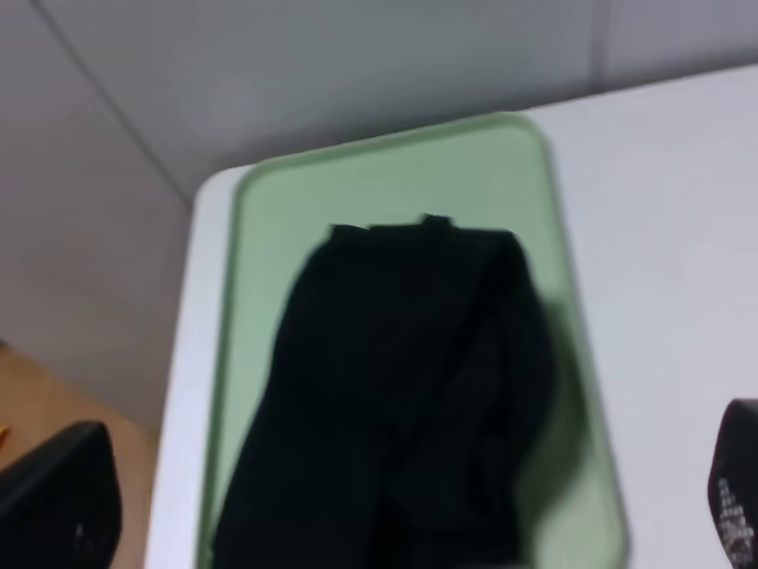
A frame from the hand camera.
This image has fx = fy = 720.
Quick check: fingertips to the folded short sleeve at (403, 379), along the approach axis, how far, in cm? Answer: Close to 28.6 centimeters.
